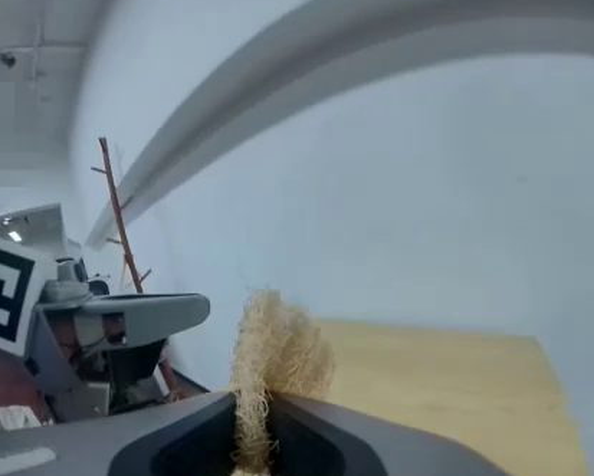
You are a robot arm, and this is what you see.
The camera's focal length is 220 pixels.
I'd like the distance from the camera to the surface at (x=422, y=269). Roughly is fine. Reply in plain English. The camera is separated from the surface at (x=422, y=269) by 0.47 m.
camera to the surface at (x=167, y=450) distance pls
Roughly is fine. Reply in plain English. The estimated depth of the surface at (x=167, y=450) from the camera is 0.04 m.
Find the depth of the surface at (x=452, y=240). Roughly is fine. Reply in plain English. In camera coordinates, the surface at (x=452, y=240) has a depth of 0.43 m.
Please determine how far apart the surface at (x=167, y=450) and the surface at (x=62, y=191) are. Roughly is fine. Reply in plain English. The 3D distance between the surface at (x=167, y=450) and the surface at (x=62, y=191) comes to 3.65 m.
